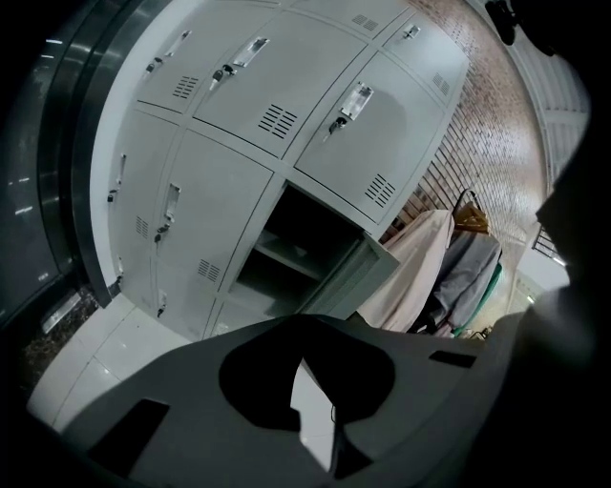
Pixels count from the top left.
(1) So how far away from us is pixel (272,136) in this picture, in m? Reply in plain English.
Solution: The camera sees pixel (272,136) at a depth of 0.268 m.
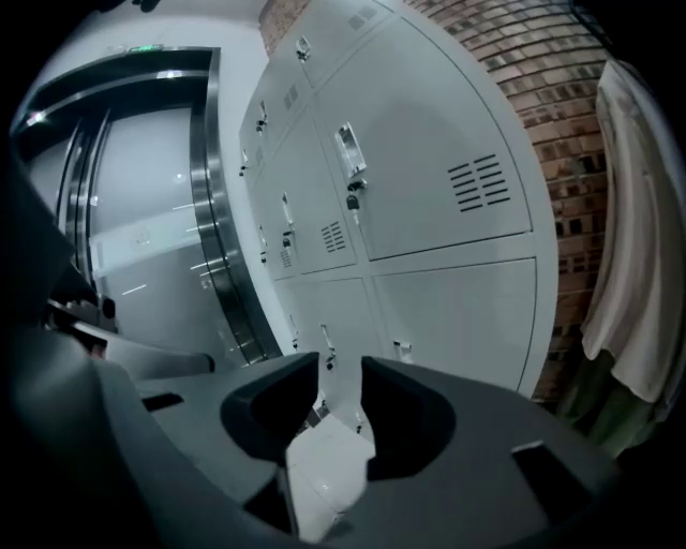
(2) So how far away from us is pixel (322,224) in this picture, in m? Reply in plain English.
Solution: The camera sees pixel (322,224) at a depth of 0.378 m.
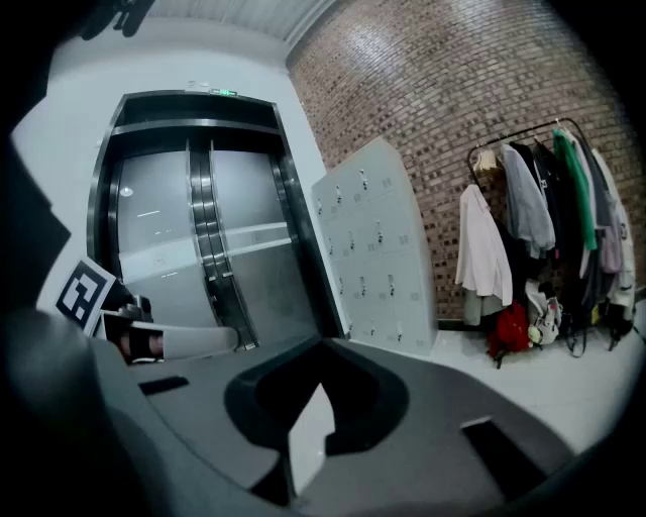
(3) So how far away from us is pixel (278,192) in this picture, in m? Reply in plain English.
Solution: The camera sees pixel (278,192) at a depth of 1.658 m.
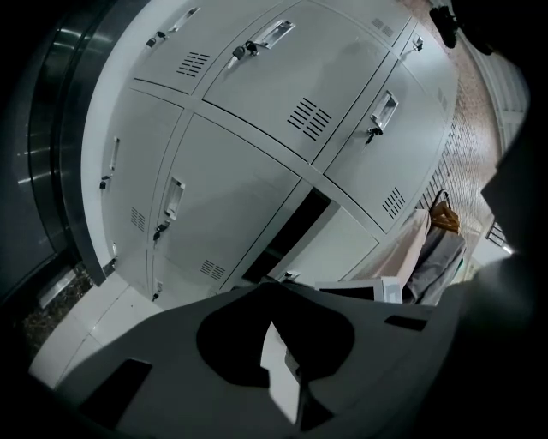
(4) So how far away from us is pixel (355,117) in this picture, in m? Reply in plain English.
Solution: The camera sees pixel (355,117) at a depth of 0.192 m.
